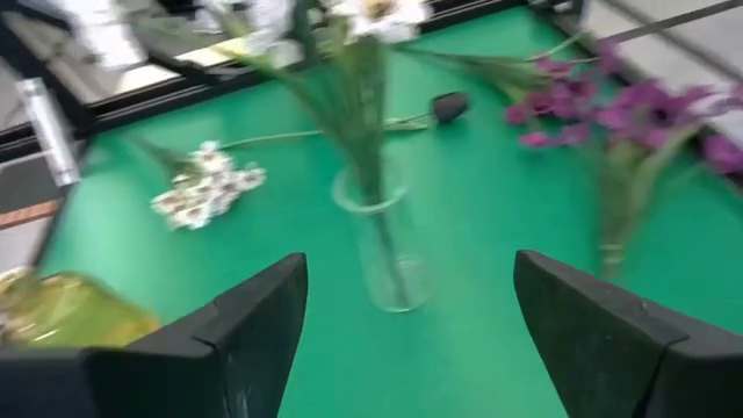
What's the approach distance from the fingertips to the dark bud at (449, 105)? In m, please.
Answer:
Roughly 0.352 meters ahead of the tips.
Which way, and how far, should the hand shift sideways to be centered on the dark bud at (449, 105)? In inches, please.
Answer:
Approximately 3.2 inches to the right.
